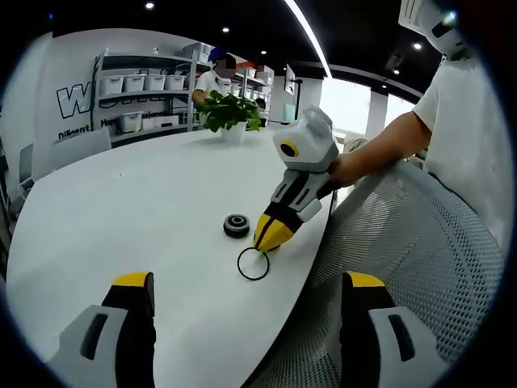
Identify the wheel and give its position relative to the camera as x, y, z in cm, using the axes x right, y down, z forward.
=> -3.0, 4.6, 27.1
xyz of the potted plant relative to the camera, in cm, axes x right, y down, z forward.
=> -12.9, -45.0, 81.6
